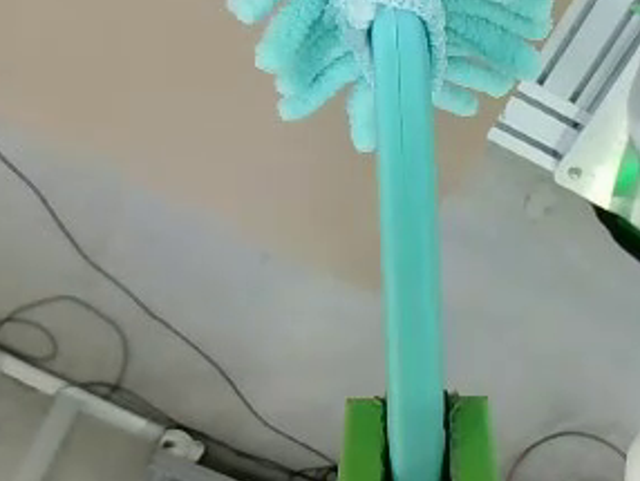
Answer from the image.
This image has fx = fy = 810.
Is the camera closer to the spot at [372, 459] than to the spot at [162, 336]?
A. No
B. Yes
Answer: B
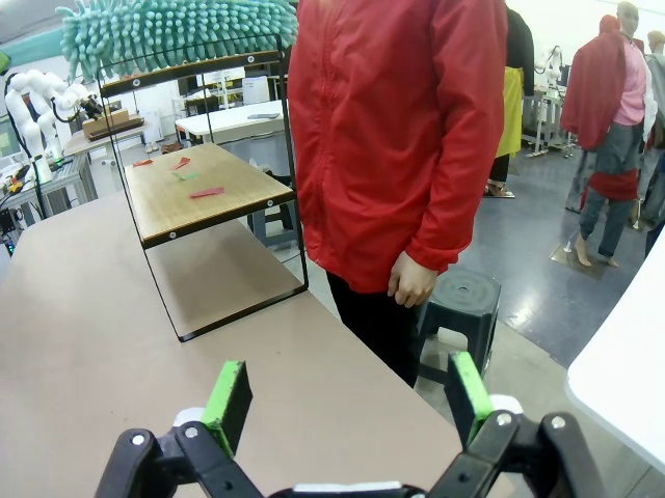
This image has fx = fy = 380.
Is the camera closer to the spot at [418, 202] than to the spot at [613, 231]?
A. Yes
B. No
Answer: A
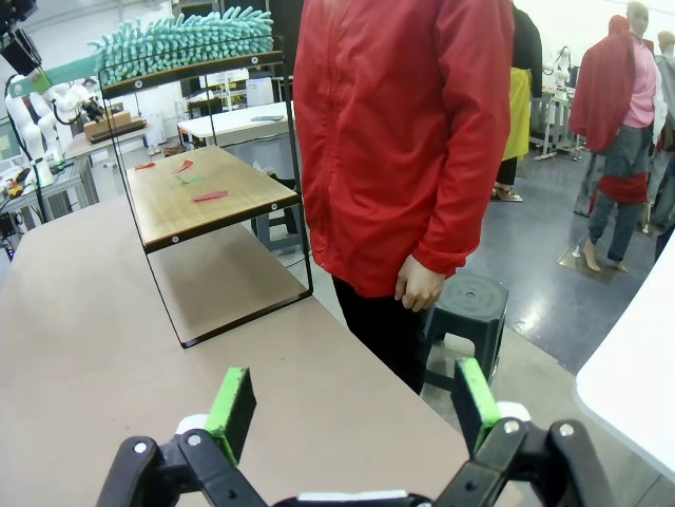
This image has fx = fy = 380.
Is the camera closer to the spot at [92, 389] than to the spot at [242, 249]?
A. Yes
B. No
Answer: A
